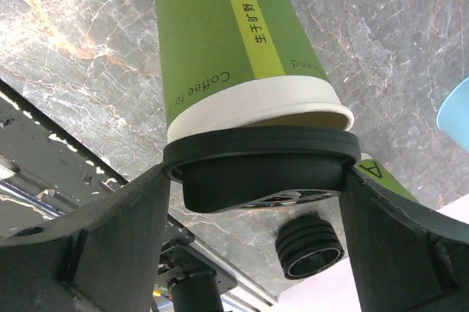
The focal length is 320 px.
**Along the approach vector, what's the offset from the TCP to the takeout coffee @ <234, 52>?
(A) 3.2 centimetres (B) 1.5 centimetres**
(B)

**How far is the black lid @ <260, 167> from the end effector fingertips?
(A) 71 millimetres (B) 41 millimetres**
(B)

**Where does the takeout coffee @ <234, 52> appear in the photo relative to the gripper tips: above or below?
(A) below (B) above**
(B)

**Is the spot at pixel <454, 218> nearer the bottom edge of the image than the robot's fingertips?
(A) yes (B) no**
(A)

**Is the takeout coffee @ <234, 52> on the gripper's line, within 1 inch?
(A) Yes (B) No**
(B)

